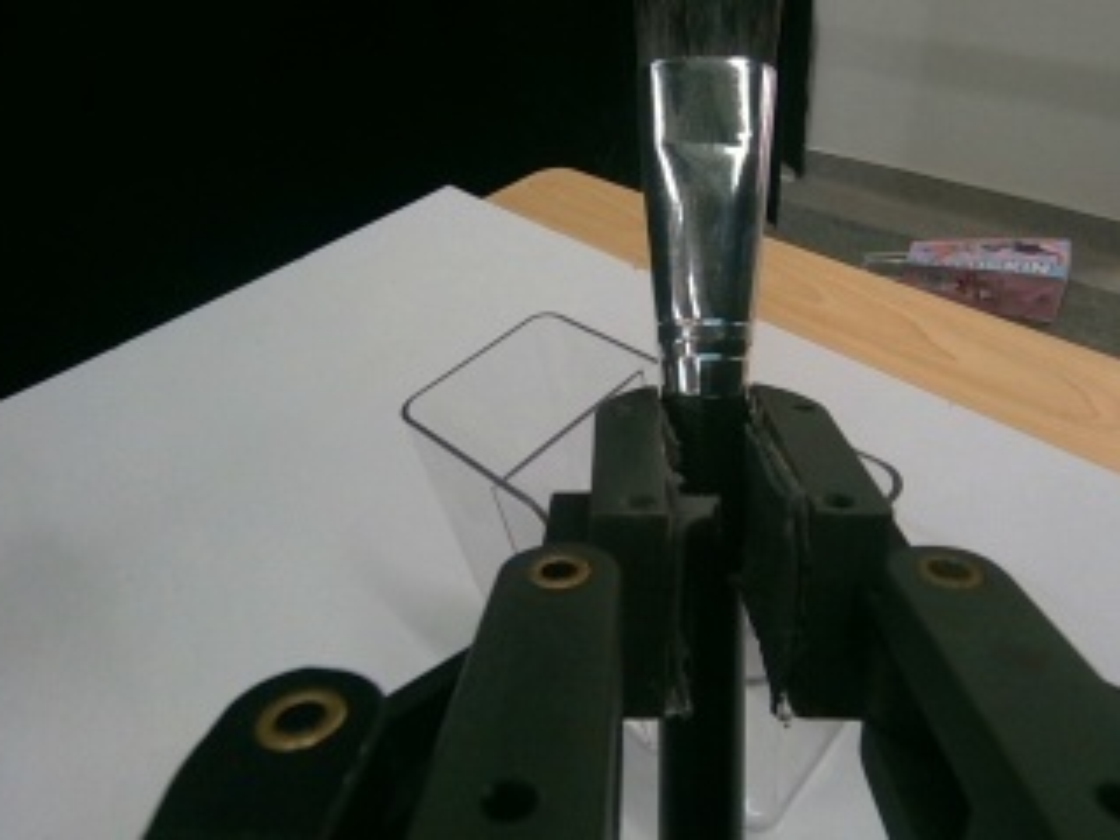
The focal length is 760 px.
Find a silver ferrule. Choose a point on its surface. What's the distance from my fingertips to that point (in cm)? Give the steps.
Where the fingertips would meet: at (691, 477), depth ≈ 11.2 cm
Silver ferrule: at (708, 117), depth ≈ 8.9 cm
Forward = object depth - fingertip depth = 8.9 - 11.2 = -2.3 cm
Right of the fingertips ≈ 0.0 cm
Down from the fingertips ≈ -4.4 cm
Distance = √(forward² + right² + down²) = √((-2.3)² + 0.0² + (-4.4)²) = 5.0 cm
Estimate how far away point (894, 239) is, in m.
1.63
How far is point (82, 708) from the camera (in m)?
0.27
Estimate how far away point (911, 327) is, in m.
0.42
